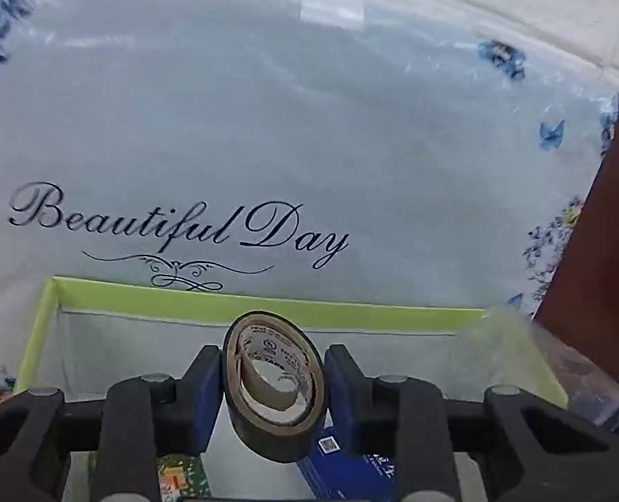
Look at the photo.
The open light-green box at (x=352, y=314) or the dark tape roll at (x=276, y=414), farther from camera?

The open light-green box.

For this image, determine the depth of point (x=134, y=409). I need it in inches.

Roughly 3.5 inches.

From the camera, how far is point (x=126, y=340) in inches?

Roughly 10.5 inches.

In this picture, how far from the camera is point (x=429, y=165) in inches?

Roughly 10.1 inches.

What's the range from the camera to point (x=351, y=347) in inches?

Roughly 11.8 inches.

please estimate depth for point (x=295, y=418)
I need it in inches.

Roughly 5.1 inches.

